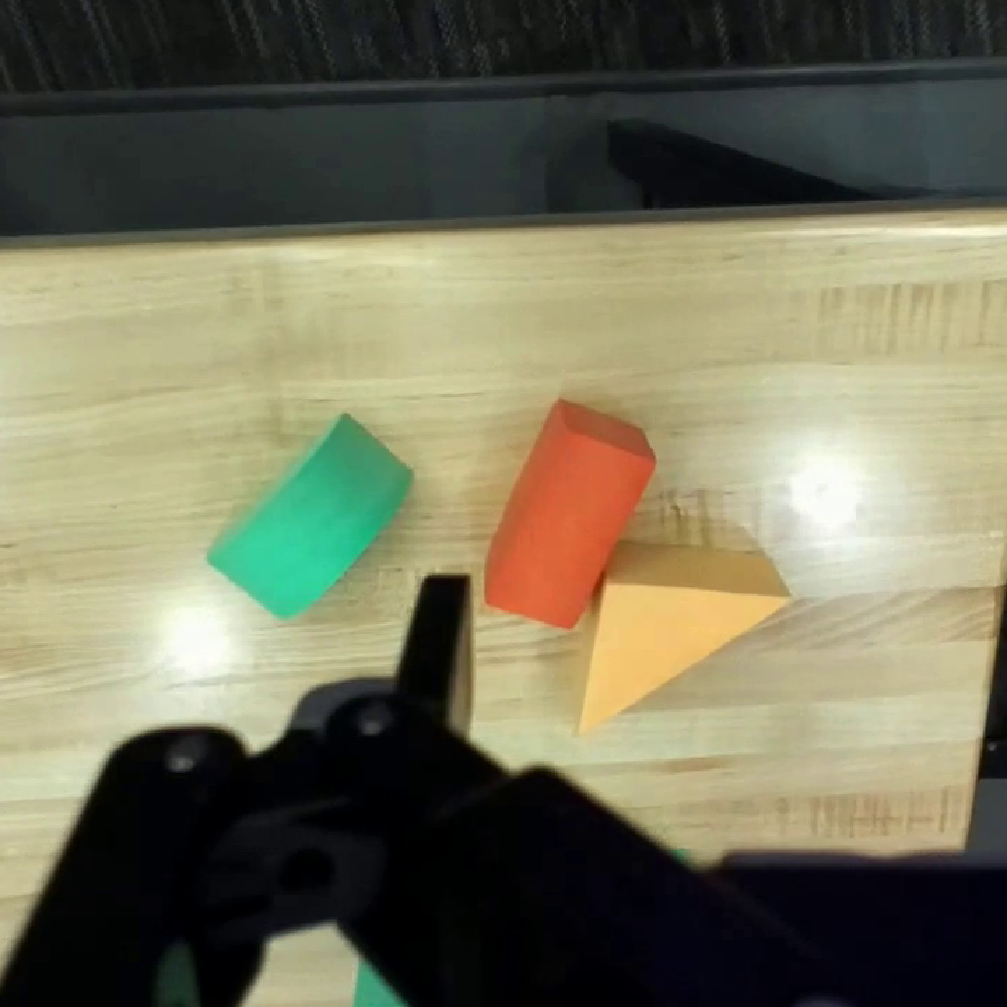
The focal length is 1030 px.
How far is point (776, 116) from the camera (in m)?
1.331
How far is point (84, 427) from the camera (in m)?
0.393
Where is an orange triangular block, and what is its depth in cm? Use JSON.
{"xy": [662, 635], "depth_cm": 39.1}
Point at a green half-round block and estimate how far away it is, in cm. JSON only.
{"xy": [316, 515], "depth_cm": 36.1}
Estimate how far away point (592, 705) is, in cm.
40.3
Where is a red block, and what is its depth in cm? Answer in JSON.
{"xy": [572, 519], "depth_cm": 36.5}
